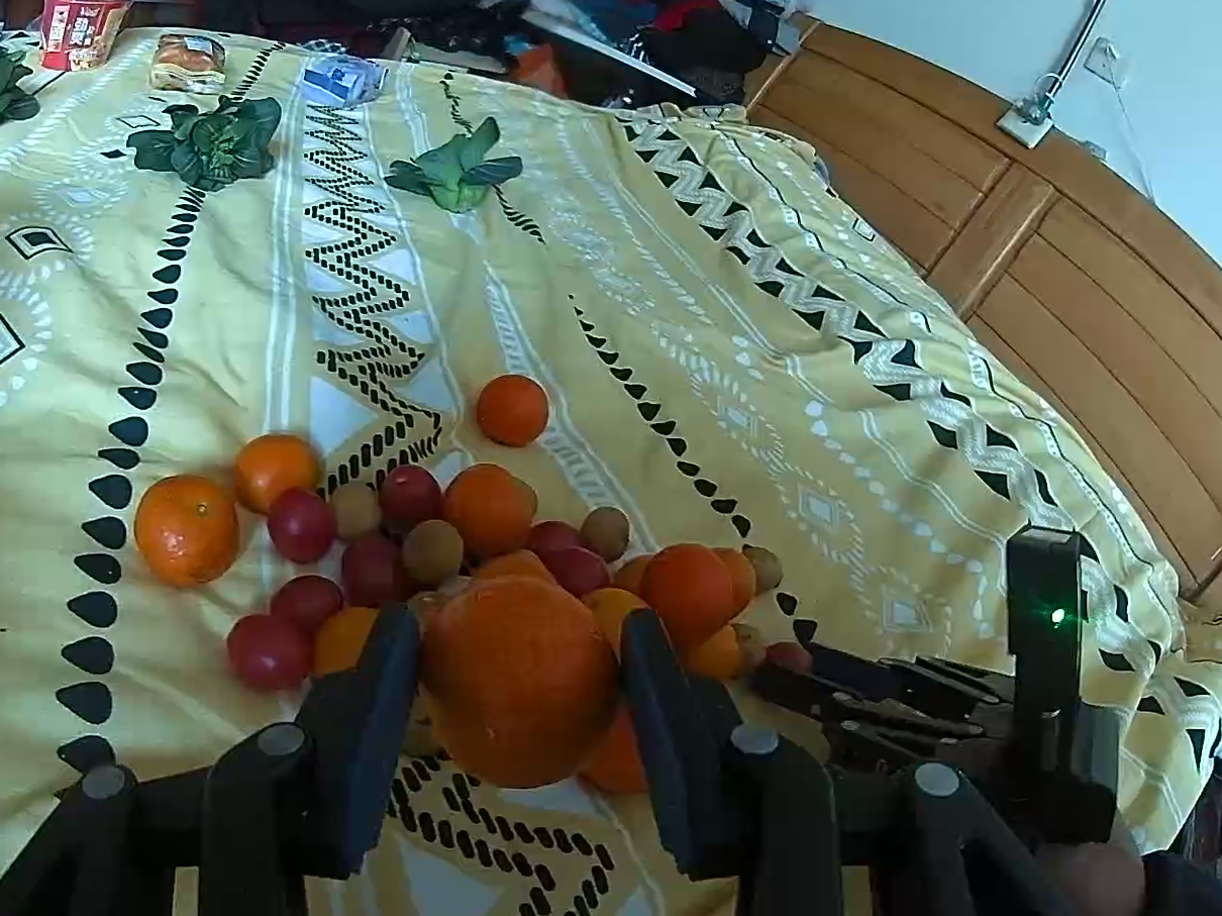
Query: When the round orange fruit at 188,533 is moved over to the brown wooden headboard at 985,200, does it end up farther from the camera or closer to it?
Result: Farther
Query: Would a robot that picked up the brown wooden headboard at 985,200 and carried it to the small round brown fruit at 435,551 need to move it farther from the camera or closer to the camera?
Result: Closer
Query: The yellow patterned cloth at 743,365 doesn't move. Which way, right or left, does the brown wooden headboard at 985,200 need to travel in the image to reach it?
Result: Left
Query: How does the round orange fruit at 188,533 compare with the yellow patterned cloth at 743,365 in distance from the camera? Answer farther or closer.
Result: Closer
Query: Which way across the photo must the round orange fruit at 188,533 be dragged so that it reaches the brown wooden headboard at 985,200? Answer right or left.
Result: Right
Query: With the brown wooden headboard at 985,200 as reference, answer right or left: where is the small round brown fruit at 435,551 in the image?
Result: Left
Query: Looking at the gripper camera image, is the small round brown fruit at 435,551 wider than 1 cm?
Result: Yes
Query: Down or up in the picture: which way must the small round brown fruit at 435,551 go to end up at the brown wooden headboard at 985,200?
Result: Up
